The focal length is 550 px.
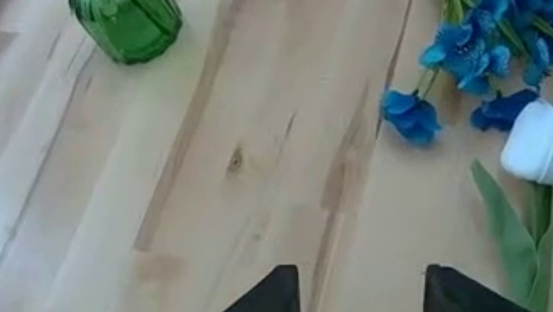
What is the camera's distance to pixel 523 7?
30.1 cm

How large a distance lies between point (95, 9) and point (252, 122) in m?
0.129

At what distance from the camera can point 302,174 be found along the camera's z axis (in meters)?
0.327

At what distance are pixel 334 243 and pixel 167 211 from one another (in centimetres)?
10.9

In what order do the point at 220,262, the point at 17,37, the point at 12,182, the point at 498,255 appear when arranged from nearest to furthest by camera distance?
1. the point at 498,255
2. the point at 220,262
3. the point at 12,182
4. the point at 17,37

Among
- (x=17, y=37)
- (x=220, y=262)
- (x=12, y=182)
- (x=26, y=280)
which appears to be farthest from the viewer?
(x=17, y=37)

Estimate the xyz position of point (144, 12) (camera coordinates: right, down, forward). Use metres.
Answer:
(-0.089, -0.097, 0.384)

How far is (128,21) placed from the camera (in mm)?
381

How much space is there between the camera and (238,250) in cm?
31.6

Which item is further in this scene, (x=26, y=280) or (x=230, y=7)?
(x=230, y=7)

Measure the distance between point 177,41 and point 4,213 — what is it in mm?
169

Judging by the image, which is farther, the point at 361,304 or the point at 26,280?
the point at 26,280

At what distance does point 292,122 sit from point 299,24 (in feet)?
0.257

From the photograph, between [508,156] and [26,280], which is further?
[26,280]

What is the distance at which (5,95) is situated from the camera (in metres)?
0.433

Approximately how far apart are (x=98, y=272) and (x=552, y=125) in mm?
270

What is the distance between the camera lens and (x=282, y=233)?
0.312m

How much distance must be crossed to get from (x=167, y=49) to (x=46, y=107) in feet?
0.326

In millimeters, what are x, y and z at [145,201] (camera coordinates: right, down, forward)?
(-82, 29, 351)

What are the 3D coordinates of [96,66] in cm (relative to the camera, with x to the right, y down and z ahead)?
(-13.2, -6.6, 42.0)

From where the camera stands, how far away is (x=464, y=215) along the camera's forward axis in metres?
0.286

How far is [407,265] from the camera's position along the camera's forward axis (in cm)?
28.3

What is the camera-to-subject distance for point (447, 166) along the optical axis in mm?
302
